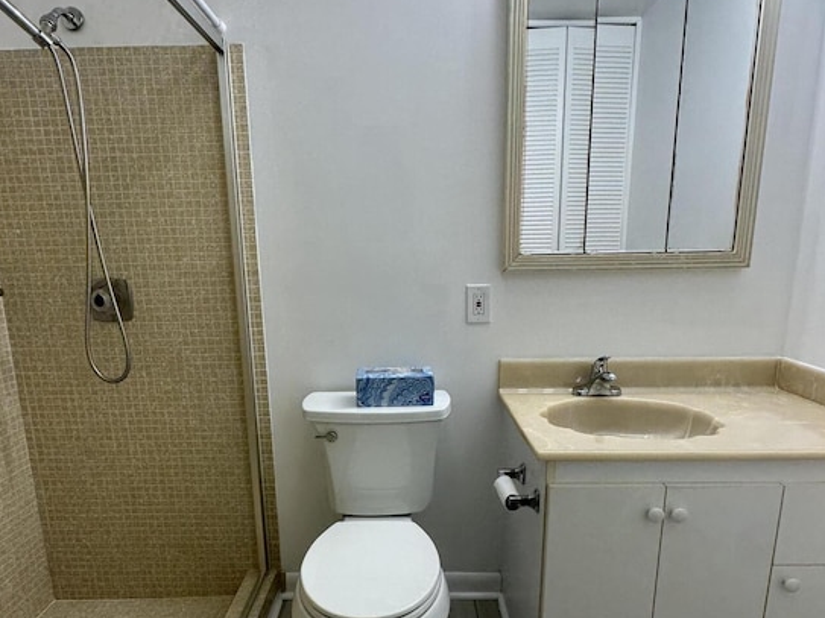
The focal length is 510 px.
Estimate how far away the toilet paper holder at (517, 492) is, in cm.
125.7
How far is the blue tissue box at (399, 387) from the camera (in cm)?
146.0
